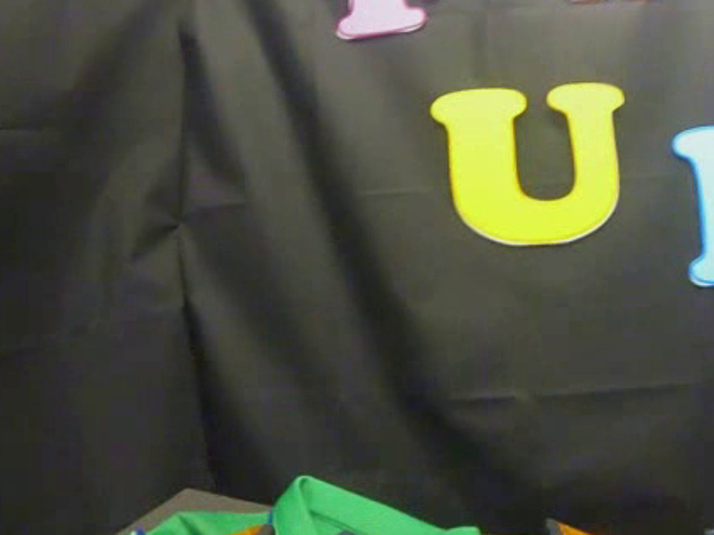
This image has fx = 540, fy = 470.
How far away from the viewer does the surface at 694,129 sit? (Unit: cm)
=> The depth is 75.3 cm.
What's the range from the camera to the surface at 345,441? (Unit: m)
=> 0.907 m from the camera.
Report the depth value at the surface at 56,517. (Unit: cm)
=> Estimated at 64.3 cm.
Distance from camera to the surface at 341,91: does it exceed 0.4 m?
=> yes
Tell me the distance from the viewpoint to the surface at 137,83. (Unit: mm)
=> Its depth is about 832 mm.
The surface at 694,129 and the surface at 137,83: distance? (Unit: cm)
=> Approximately 94.2 cm.
